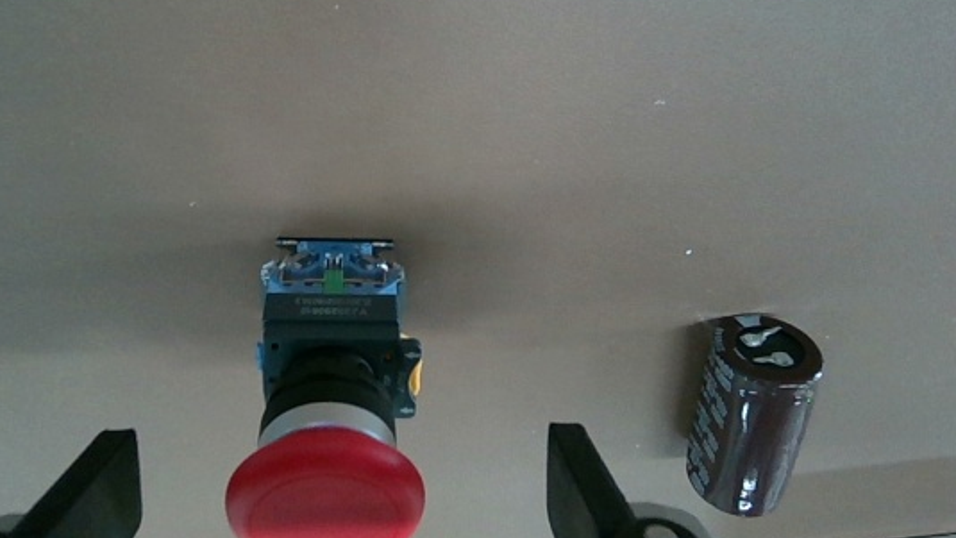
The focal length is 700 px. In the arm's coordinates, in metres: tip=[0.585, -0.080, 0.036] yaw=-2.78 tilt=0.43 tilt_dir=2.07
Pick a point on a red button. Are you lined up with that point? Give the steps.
Red button: at (326, 508)
Spot straight below the gripper: (348, 443)
Offset right in the picture ≈ -0.005 m
Offset up in the picture ≈ 0.016 m (measured in the arm's xy plane; from this camera angle, the point appears below the landing spot)
Picture right, in the arm's axes = (cos(yaw), sin(yaw)) = (cos(-2.78), sin(-2.78)) = (-0.935, -0.354)
Picture up, in the arm's axes = (-sin(yaw), cos(yaw)) = (0.354, -0.935)
Move = offset right × picture right + offset up × picture up = -0.005 × (-0.935, -0.354) + 0.016 × (0.354, -0.935) = (0.010, -0.013) m
Target = tip + move = (0.585, -0.080) + (0.010, -0.013) = (0.595, -0.093) m
Distance to move = √(0.010² + (-0.013)²) = 0.016 m
Lined up (within 0.02 m)? 0.016 < 0.02, so yes
